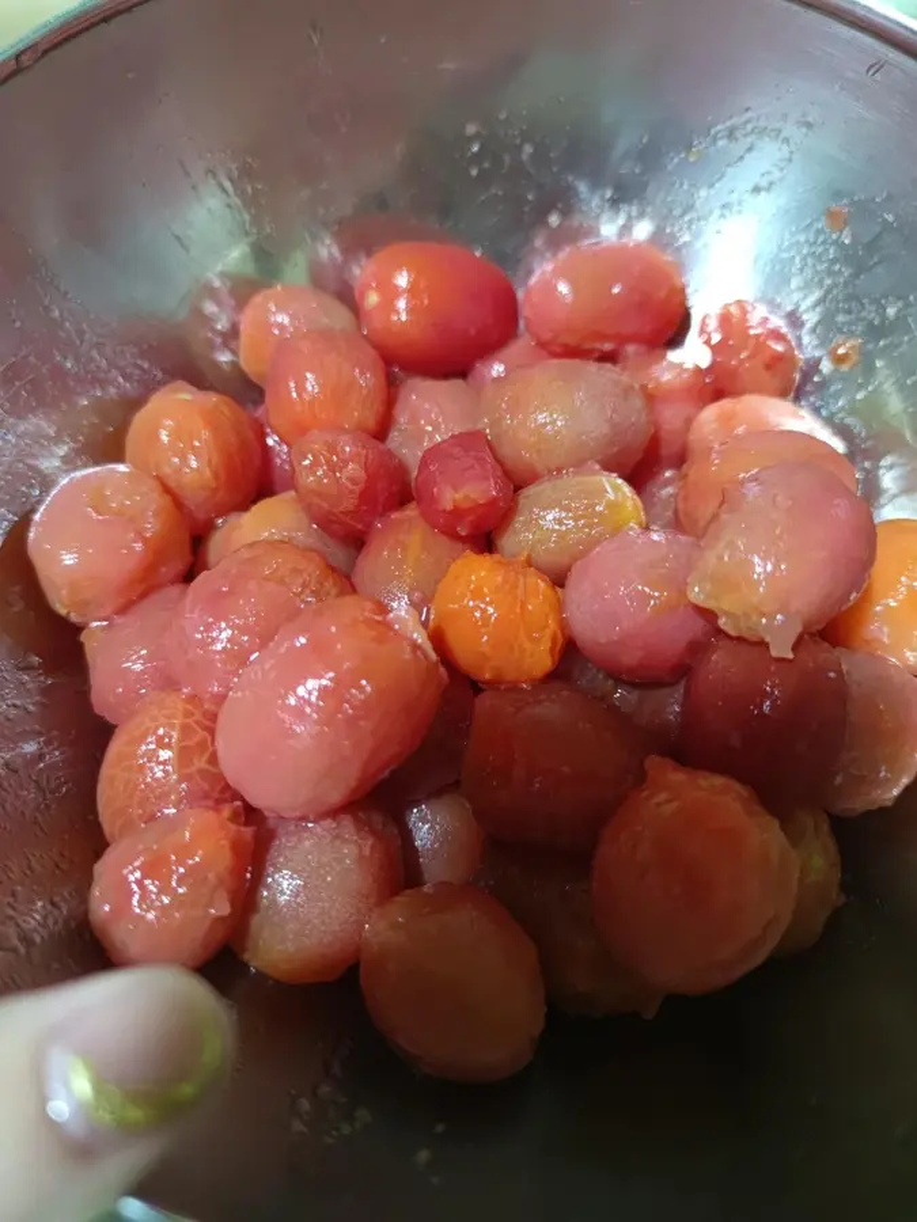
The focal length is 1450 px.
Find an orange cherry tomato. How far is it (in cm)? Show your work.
Pixel: (435, 307)
Edge pixels: (356, 292), (516, 322)
Size in the image = sqrt((516 - 356)**2 + (322 - 292)**2) = 163 px
True size ~ 2.6 cm
Depth = focal length * true size / size in the image = 1450 * 2.6 / 163 = 23.1 cm
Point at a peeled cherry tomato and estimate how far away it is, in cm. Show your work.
Pixel: (693, 880)
Edge pixels: (688, 769), (696, 991)
Size in the image = sqrt((696 - 688)**2 + (991 - 769)**2) = 222 px
True size ~ 2.7 cm
Depth = focal length * true size / size in the image = 1450 * 2.7 / 222 = 17.6 cm
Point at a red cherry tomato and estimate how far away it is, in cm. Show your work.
Pixel: (605, 299)
Edge pixels: (523, 312), (684, 287)
Size in the image = sqrt((684 - 523)**2 + (312 - 287)**2) = 163 px
True size ~ 2.5 cm
Depth = focal length * true size / size in the image = 1450 * 2.5 / 163 = 22.2 cm
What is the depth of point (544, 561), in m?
0.206
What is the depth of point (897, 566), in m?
0.200
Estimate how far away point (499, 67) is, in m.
0.231
